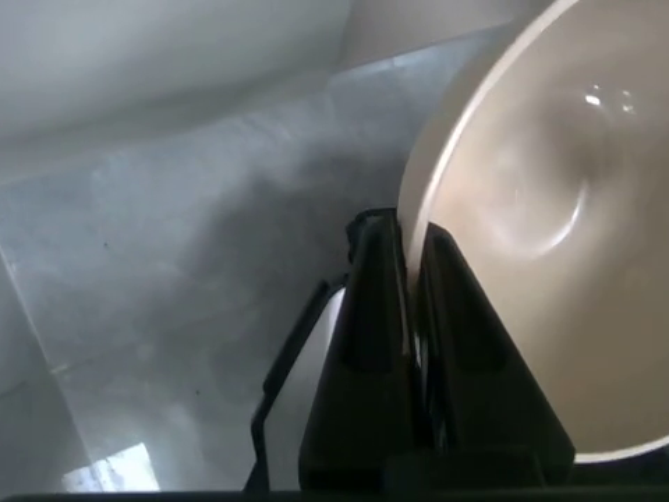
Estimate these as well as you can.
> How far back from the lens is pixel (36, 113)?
The range from the camera to pixel (36, 113) is 29.8 centimeters.
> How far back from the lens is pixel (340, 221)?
The range from the camera to pixel (340, 221) is 64.6 centimeters.
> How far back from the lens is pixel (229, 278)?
The range from the camera to pixel (229, 278) is 63.4 centimeters.
